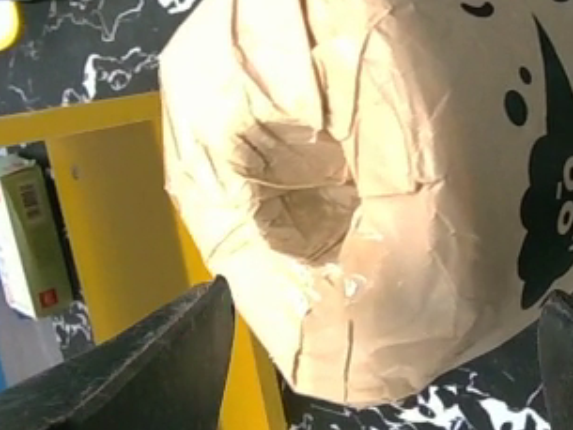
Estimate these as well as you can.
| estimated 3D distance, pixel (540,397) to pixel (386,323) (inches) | 5.8 |
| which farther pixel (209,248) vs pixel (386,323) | pixel (209,248) |
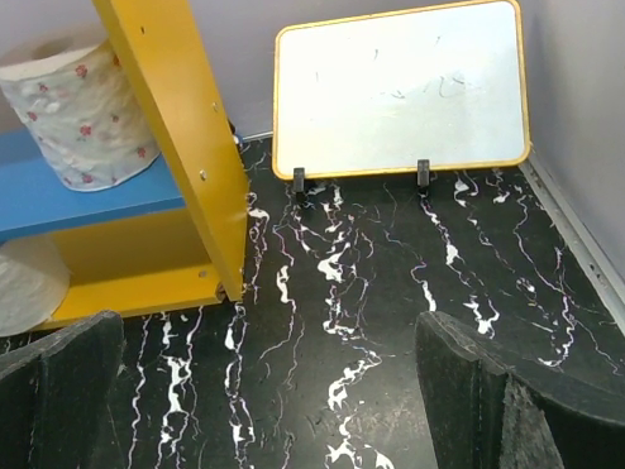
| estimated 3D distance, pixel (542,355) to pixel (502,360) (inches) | 14.1 |
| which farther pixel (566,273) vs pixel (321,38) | pixel (321,38) |
